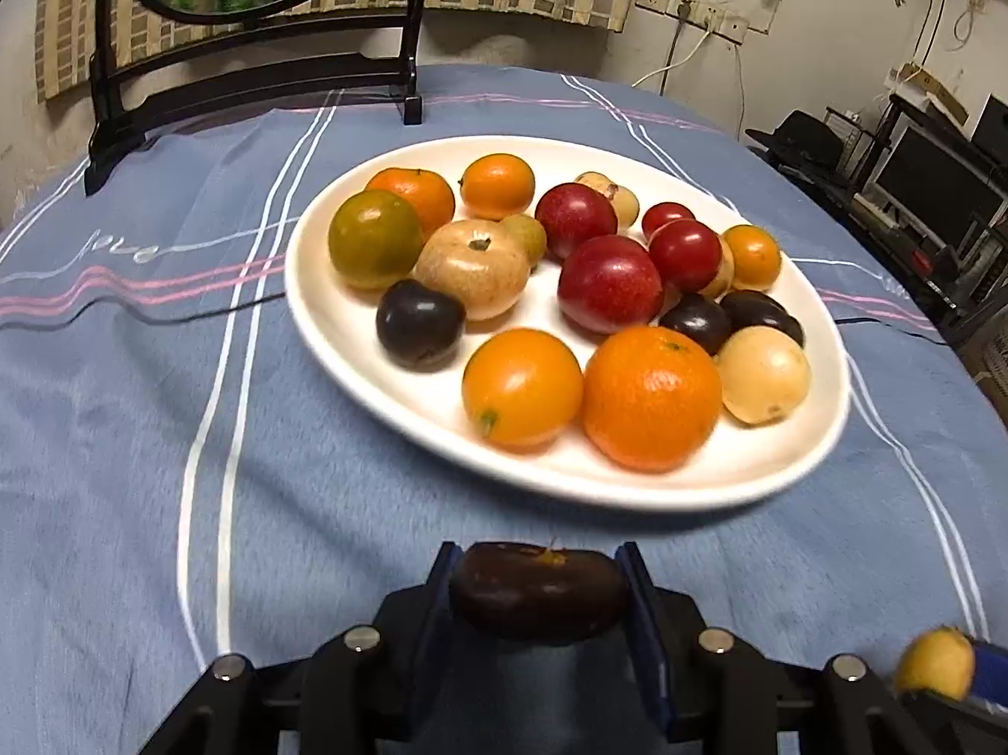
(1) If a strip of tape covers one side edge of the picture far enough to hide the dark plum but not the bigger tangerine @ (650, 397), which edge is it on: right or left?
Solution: Left.
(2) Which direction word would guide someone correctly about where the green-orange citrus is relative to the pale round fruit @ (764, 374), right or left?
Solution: Left.
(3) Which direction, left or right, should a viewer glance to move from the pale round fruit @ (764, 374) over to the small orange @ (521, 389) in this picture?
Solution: Left.
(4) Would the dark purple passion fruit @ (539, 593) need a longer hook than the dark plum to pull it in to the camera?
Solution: No.
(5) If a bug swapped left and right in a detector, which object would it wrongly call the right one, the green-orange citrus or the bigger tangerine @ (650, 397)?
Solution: The green-orange citrus.
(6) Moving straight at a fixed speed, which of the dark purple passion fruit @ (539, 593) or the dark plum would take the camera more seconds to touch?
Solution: The dark plum.
